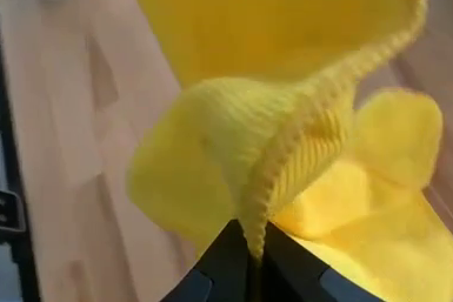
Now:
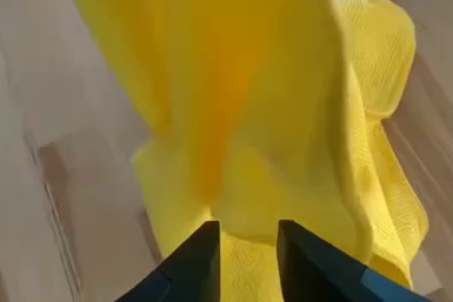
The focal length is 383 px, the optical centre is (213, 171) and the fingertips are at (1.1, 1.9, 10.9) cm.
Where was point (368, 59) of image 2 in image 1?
[403, 141]
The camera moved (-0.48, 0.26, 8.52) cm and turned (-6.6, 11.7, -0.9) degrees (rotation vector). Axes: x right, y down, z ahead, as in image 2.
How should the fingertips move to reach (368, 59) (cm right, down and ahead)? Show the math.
Same point in image 1: (403, 141)
Lens distortion: small
Without the rotation = (403, 141) rotated by (6.6, -11.7, 0.9) degrees = (316, 102)
Shift in x = 316 - 368 = -52 px
Pixels from centre = 316 - 213 = 103 px
Depth = (focal length * move right - pixels from centre * move ahead) / shift = (383 * (-0.48) - 103 * 8.52) / (-52) = (-183.84 - 877.56) / (-52) = -1061.4 / (-52) = 20.4 cm
Right of the camera = (x - centre x) * depth / focal length = (368 - 213) * 20.4 / 383 = 8.3 cm
Down from the camera = (y - centre y) * depth / focal length = (59 - 171) * 20.4 / 383 = -6.0 cm
Offset = (right, down, depth) - fingertips = (8.3, -6.0, 20.4) - (1.1, 1.9, 10.9) = (7.2, -7.9, 9.5) cm
Would the fingertips close on that exact spot? no
